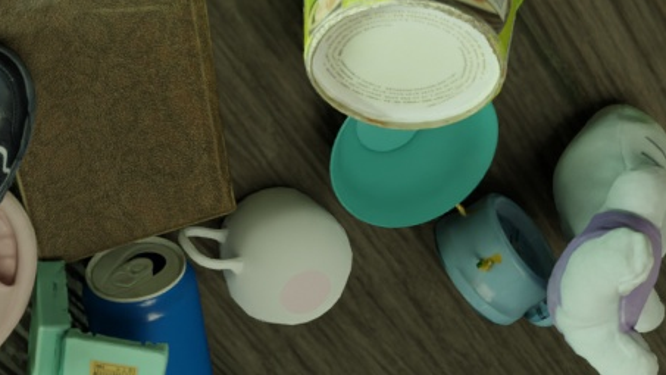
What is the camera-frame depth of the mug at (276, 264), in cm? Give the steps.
Opposite edges: (179, 232), (352, 264)
Physical size across the line of sight ≈ 12.2 cm
Size in pixels = √((352 - 179)² + (264 - 232)²) = 176 px
Focal length ≈ 1350 px
Distance = focal length · physical size / size in pixels = 1350 · 12.2 / 176 = 93.6 cm
